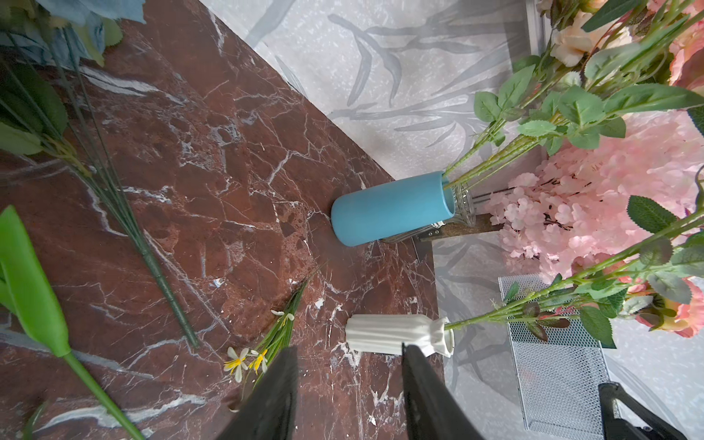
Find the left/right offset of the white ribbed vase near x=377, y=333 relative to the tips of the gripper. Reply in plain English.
The TCP must translate sideways to align with the white ribbed vase near x=377, y=333, by 4.4 centimetres right.

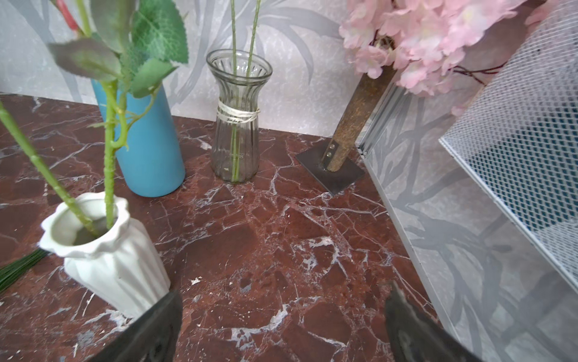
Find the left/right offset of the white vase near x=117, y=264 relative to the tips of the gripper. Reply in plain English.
The TCP must translate sideways to align with the white vase near x=117, y=264, by 14.1 centimetres left.

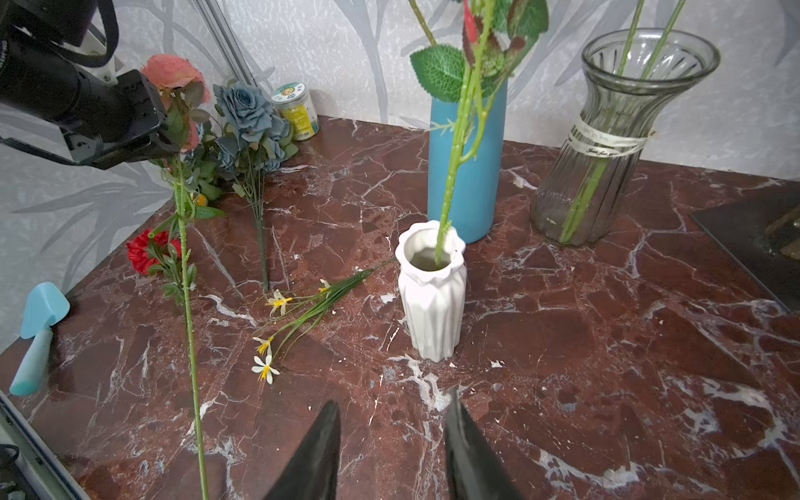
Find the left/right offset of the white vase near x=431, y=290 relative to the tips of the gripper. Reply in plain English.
The TCP must translate sideways to align with the white vase near x=431, y=290, by 3.0 centimetres right.

